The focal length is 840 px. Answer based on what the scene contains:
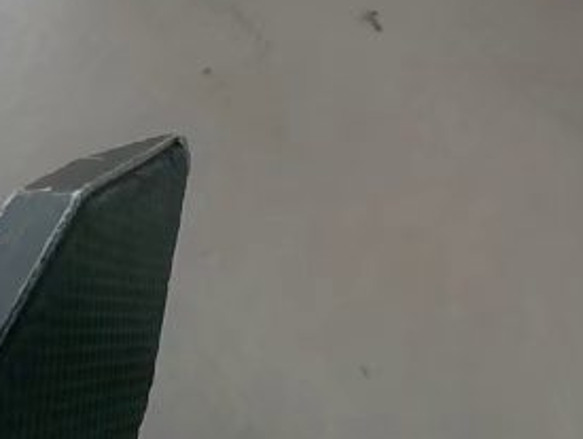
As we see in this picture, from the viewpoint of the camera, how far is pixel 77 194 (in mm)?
81

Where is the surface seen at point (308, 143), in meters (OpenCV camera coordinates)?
(0.004, -0.019, 0.204)

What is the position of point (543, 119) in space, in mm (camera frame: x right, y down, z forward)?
(68, -27, 219)

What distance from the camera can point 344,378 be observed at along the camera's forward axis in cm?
16.8

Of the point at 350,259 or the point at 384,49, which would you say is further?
the point at 384,49

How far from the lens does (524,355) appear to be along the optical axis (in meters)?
0.18

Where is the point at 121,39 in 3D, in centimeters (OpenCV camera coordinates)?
(-4.3, -4.7, 21.8)

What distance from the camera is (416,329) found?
0.18 meters

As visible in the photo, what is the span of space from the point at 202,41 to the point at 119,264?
0.14 metres

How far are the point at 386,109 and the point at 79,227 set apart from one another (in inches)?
5.75

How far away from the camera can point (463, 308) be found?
181 millimetres

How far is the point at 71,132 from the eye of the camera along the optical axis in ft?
0.65

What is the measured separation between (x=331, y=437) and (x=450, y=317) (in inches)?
1.48

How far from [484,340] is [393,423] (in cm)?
2.8

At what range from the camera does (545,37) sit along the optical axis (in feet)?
0.79

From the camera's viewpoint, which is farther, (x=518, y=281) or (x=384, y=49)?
(x=384, y=49)

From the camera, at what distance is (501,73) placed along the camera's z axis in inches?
8.97

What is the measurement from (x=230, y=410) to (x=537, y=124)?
0.11 m

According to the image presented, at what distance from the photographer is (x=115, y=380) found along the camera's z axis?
84 millimetres

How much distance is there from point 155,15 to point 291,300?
0.09 meters
